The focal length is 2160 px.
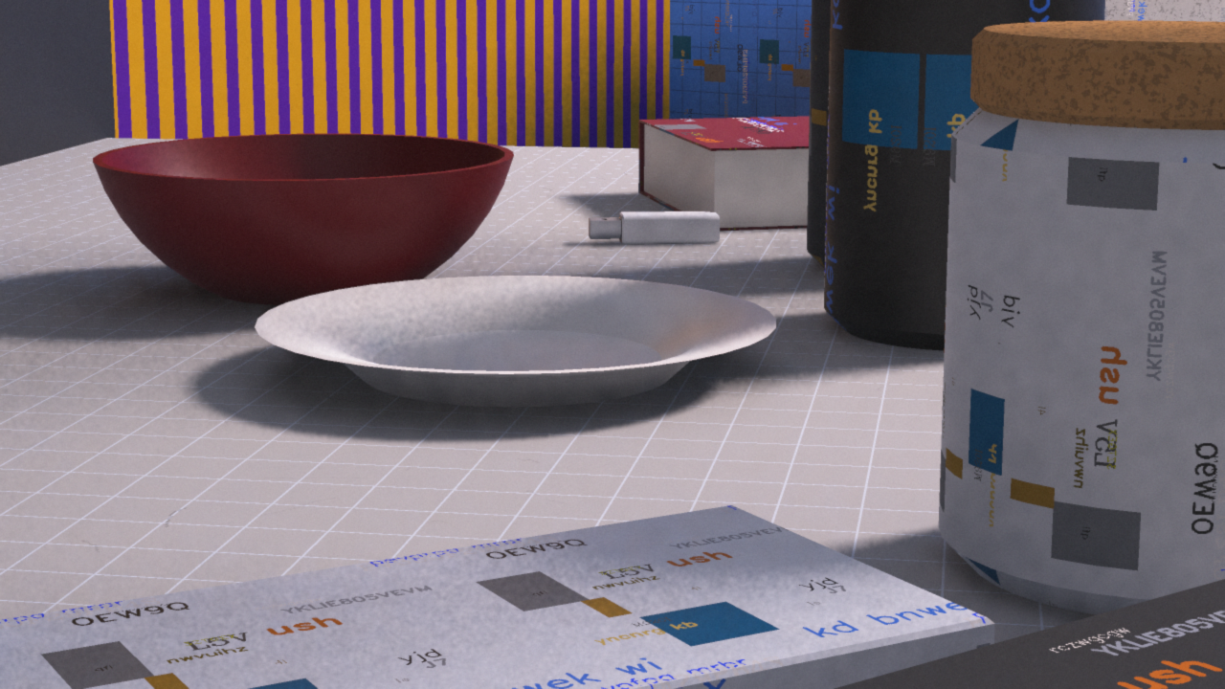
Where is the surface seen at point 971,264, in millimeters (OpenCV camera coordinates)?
(66, -15, 398)

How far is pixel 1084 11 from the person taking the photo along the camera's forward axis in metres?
0.61

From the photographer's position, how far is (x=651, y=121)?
0.96 meters

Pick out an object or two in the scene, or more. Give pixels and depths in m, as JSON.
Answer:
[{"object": "bowl", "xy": [303, 218], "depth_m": 0.656}, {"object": "plug", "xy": [657, 228], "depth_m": 0.819}]

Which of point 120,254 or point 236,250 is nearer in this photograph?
point 236,250

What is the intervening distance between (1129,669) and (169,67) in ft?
10.80

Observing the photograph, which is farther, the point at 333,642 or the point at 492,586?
the point at 492,586

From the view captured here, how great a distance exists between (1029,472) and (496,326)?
270mm

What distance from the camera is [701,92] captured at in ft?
14.81

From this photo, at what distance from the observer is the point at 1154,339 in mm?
373

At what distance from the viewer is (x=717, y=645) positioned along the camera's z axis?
30.3 centimetres

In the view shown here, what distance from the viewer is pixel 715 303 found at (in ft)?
2.05

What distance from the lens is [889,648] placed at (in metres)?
0.31

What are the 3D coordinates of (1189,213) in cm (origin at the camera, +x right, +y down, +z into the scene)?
(9.8, -2.2, 36.8)

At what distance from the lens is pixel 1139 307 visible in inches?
14.70

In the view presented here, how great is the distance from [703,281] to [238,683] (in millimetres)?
465

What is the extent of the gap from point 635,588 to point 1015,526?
3.80 inches

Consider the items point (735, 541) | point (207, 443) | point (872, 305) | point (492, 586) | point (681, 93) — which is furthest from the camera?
point (681, 93)
